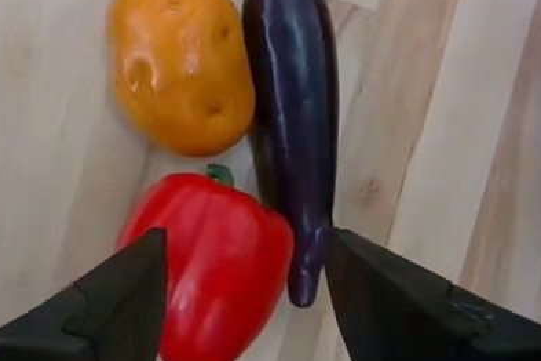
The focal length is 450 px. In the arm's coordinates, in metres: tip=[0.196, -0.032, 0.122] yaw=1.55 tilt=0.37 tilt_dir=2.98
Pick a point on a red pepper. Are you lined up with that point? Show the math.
Red pepper: at (211, 266)
Where the gripper would land: (226, 221)
Error right in the picture ≈ -0.007 m
Error up in the picture ≈ -0.016 m
Picture right, in the arm's axes = (cos(yaw), sin(yaw)) = (cos(1.55), sin(1.55)) = (0.021, 1.000)
Picture up, in the arm's axes = (-sin(yaw), cos(yaw)) = (-1.000, 0.021)
Move = error right * picture right + error up * picture up = -0.007 * (0.021, 1.000) + (-0.016) * (-1.000, 0.021) = (0.016, -0.007) m
Goal = tip + move = (0.196, -0.032) + (0.016, -0.007) = (0.212, -0.039) m
Distance to move = sqrt(0.016^2 + (-0.007)^2) = 0.017 m
Lined up (within 0.02 m)? 0.017 < 0.02, so yes
